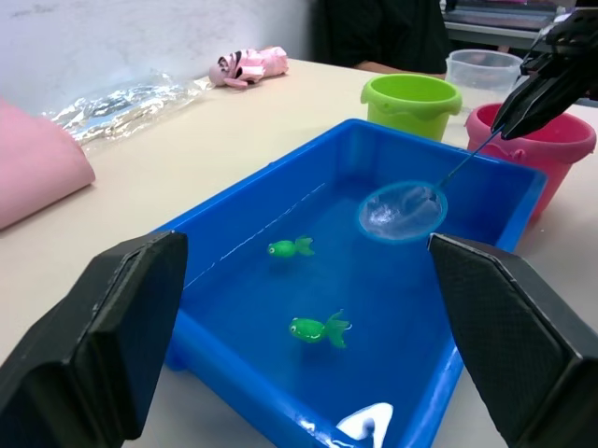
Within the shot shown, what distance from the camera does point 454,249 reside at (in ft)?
0.285

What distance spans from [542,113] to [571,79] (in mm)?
27

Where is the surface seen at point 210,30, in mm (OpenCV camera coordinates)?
(-185, -429, 808)

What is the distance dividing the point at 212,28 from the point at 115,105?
30.6cm

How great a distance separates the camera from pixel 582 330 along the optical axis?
0.058 m

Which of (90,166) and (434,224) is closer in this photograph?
(434,224)

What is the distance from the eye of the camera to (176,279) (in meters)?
0.088

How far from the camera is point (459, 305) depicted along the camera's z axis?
84mm

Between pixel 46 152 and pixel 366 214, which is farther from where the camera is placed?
pixel 46 152

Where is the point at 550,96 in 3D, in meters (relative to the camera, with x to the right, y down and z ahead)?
(0.191, -0.094, 0.267)

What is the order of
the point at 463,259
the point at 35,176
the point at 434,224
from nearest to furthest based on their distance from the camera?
1. the point at 463,259
2. the point at 434,224
3. the point at 35,176

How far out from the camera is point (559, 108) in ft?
0.892

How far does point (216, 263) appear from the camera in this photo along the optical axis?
302 mm

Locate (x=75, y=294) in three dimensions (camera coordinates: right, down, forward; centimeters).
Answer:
(-3.7, 1.2, 6.2)

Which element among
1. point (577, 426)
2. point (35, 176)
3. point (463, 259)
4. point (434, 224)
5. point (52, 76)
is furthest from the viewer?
point (52, 76)

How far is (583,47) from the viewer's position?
0.807 ft

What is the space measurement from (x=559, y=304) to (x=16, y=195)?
19.28 inches

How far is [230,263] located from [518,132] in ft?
0.843

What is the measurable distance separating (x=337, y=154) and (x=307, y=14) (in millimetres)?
824

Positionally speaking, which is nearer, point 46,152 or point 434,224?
point 434,224

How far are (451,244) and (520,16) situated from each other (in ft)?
4.051

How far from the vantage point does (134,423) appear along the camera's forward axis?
66mm

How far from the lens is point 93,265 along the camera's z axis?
69 millimetres
